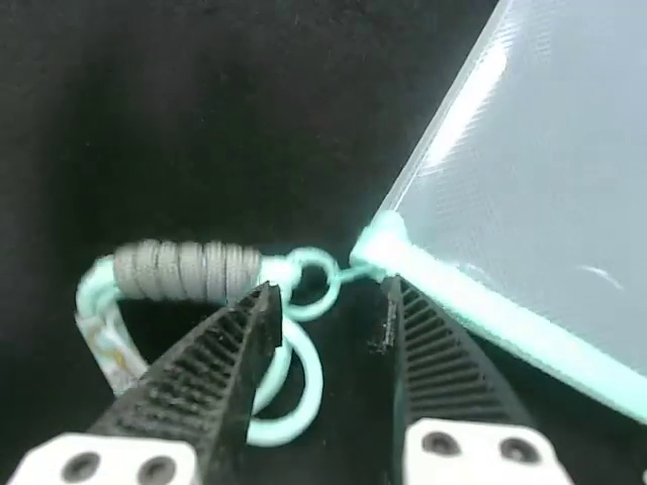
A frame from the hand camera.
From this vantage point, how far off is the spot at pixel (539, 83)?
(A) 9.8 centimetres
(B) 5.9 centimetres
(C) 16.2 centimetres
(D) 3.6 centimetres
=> (C)
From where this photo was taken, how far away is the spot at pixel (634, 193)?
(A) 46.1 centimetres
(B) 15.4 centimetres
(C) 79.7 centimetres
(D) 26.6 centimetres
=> (B)
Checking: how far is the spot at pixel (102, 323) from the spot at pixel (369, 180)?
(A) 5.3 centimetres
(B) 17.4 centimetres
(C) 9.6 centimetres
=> (C)
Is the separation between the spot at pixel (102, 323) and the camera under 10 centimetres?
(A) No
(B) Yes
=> (A)
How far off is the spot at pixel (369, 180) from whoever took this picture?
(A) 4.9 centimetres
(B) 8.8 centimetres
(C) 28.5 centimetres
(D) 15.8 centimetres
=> (D)
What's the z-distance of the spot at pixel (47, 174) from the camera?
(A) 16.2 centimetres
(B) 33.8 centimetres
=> (A)
